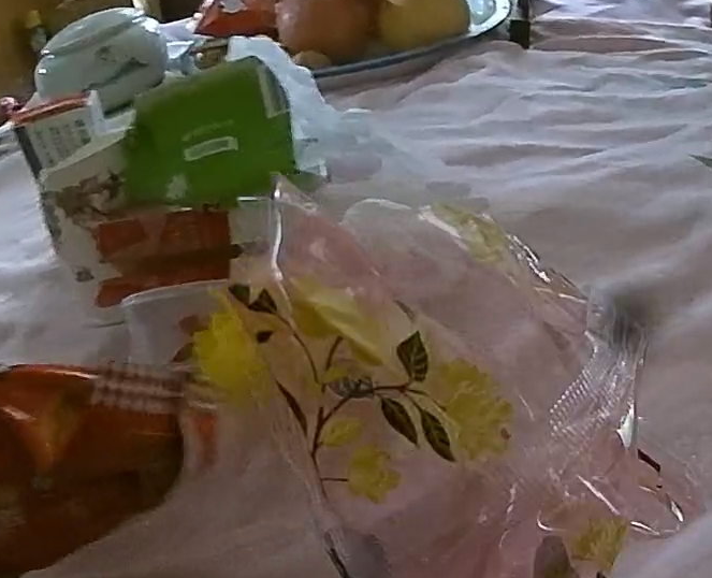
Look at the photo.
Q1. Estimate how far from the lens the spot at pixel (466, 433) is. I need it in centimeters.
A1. Somewhere near 7.7 centimeters.

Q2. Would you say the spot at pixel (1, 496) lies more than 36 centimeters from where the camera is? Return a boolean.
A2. False

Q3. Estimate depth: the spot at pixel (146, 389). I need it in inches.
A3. The depth is 7.0 inches.

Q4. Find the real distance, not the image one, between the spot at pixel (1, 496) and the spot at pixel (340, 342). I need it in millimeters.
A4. I get 140 millimeters.

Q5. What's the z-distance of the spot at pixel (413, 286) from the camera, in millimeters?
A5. Maybe 90 millimeters.

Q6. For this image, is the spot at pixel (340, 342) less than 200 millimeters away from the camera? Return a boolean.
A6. True

